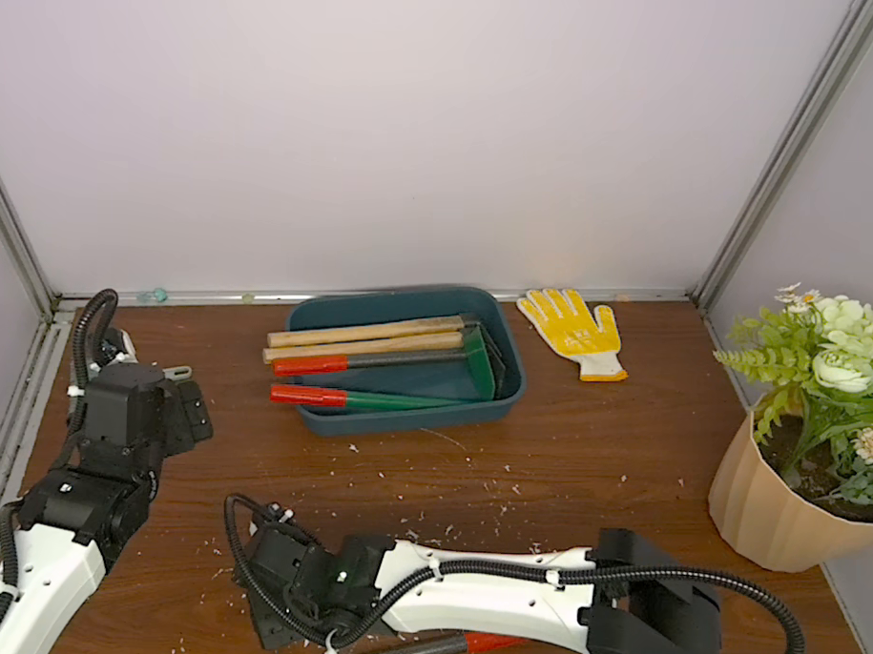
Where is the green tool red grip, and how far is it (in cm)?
(481, 375), 105.3 cm
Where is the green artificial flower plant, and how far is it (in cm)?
(840, 393), 73.8 cm
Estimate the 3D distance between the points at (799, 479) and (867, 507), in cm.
7.3
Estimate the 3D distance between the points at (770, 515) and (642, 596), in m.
0.400
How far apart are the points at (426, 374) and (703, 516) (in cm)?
44.2
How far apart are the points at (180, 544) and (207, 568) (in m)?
0.052
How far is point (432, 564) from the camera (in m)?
0.543
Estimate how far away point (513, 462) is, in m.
1.024
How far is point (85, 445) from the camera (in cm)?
58.8
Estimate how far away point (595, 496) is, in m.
0.984
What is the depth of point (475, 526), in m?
0.957
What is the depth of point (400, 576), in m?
0.572
